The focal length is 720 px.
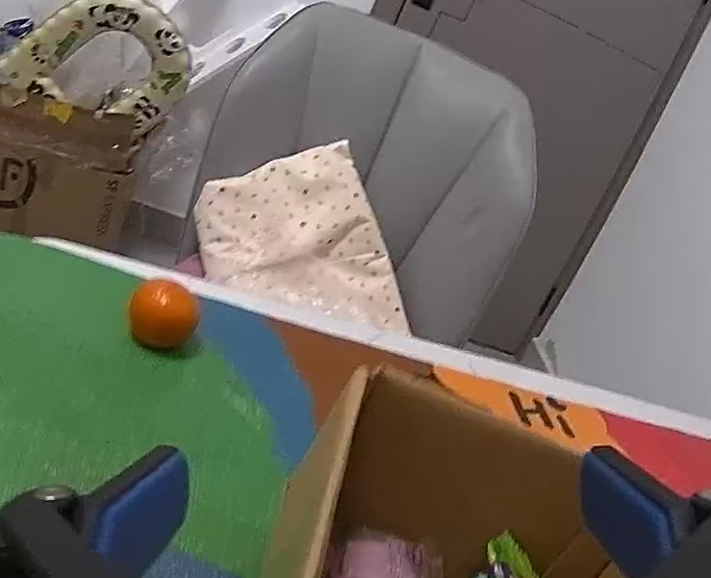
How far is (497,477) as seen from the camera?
0.297m

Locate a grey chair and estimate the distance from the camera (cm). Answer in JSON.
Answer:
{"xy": [385, 155], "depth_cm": 104.2}

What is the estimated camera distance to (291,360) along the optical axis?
46.1 centimetres

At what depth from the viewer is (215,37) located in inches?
67.10

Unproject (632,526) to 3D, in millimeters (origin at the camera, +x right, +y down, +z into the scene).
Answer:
(49, 42, 116)

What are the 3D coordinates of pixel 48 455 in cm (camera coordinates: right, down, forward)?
(-14.5, 7.8, 31.0)

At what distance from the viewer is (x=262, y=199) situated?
3.111ft

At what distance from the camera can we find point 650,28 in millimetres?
1783

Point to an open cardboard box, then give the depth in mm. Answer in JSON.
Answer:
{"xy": [462, 463], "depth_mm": 296}

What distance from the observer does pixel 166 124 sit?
1678 mm

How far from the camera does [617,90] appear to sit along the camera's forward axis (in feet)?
6.130

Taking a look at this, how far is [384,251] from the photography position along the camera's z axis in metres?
1.010

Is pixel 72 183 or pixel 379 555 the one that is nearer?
pixel 379 555

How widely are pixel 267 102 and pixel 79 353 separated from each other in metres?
0.643

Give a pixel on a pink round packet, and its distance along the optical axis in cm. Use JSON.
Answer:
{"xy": [385, 564], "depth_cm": 28.7}

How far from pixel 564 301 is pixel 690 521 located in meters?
2.115

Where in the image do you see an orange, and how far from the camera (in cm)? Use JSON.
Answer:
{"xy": [164, 314], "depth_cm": 40.4}

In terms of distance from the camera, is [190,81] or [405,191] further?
[190,81]

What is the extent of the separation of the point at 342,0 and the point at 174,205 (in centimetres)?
68.3

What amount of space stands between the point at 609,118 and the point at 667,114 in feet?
0.557

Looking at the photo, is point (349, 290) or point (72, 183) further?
point (72, 183)
